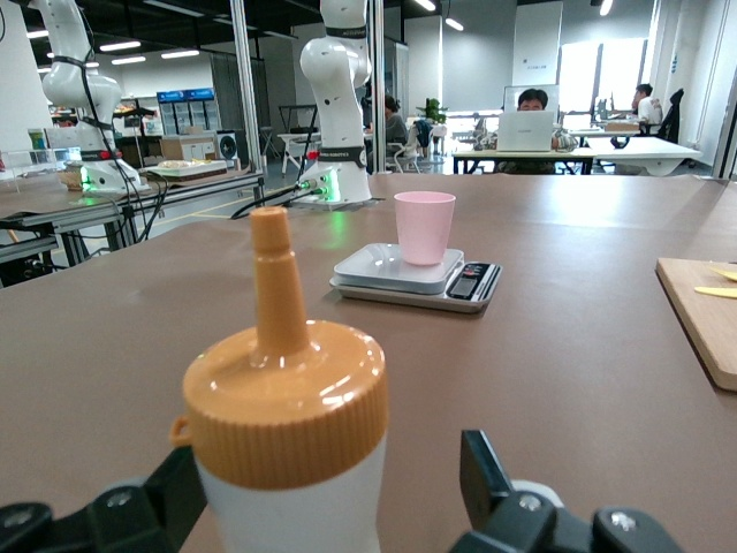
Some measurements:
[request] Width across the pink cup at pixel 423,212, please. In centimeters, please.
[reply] It's about 6.4 centimeters across.
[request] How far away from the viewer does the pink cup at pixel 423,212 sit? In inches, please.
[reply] Maybe 21.0 inches.
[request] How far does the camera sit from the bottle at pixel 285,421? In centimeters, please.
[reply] Depth: 9.7 centimeters.
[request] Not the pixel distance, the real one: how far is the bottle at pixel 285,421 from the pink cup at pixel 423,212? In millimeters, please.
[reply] Around 456 millimeters.
